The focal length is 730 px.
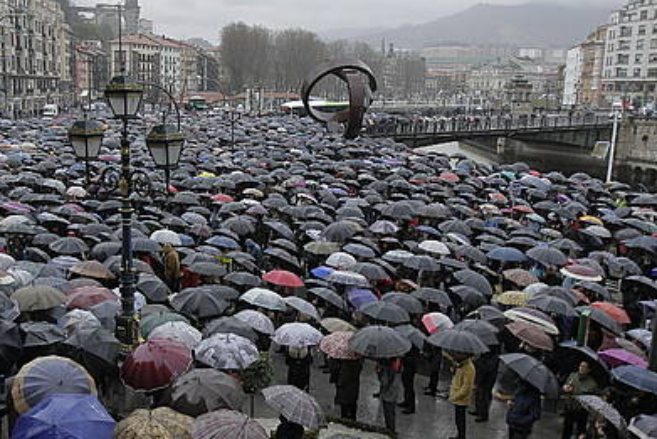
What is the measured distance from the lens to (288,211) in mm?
20311

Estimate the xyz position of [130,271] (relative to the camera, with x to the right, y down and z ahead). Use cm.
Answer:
(-254, 67, 918)

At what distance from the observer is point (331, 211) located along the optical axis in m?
22.4

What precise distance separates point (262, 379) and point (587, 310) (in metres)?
6.17

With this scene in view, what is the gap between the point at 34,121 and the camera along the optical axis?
51659mm

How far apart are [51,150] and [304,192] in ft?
47.4

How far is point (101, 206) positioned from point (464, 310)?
398 inches

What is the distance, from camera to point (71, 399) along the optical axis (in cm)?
691

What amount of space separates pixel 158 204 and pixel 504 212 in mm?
11003

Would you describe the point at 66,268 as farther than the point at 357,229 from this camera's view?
No

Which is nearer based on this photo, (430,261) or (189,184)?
(430,261)

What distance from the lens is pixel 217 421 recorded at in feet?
23.5

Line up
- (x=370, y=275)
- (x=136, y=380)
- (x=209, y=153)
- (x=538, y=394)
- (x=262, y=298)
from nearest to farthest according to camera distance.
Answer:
(x=136, y=380) < (x=538, y=394) < (x=262, y=298) < (x=370, y=275) < (x=209, y=153)

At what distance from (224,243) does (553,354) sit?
6.91 metres

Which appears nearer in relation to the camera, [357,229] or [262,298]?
[262,298]

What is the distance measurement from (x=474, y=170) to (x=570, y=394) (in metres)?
23.9

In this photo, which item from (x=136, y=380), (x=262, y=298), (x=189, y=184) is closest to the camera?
(x=136, y=380)

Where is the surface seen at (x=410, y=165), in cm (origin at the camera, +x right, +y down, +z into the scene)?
(366, -243, 3362)

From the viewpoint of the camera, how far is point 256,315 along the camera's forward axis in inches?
437

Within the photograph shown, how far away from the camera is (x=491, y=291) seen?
14.8 m

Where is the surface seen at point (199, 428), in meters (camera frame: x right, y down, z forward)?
(-1.27, 2.04, 7.09)

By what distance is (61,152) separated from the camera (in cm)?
3143

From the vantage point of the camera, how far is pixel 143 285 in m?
12.2
